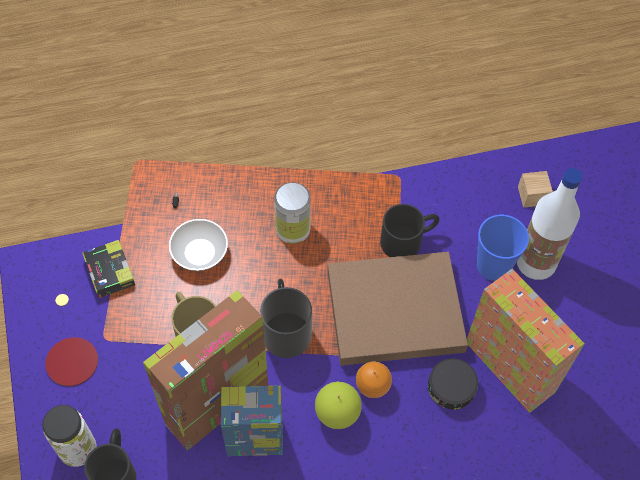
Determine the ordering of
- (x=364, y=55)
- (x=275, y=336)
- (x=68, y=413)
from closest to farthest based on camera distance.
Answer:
1. (x=68, y=413)
2. (x=275, y=336)
3. (x=364, y=55)

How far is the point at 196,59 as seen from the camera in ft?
9.68

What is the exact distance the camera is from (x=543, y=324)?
163.2cm

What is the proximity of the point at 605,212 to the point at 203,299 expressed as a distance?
0.81 metres

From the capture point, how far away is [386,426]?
1.77m

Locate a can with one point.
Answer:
[292,212]

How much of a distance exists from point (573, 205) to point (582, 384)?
32.8 cm

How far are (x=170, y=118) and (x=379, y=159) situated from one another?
1.948 ft

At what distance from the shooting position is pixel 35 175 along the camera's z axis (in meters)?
2.75

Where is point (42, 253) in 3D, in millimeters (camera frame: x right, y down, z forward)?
(-524, 25, 1930)

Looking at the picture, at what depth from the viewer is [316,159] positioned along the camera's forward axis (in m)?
2.79

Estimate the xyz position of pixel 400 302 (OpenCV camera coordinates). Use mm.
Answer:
(146, 113, 1851)

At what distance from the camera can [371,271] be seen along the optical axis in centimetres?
188.1

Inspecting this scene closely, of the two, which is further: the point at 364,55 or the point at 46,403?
the point at 364,55

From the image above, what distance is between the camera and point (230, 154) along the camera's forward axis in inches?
109.93

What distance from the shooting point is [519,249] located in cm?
186.9

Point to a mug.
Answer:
(286, 318)

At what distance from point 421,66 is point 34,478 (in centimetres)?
170.9

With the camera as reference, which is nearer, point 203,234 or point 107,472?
point 107,472
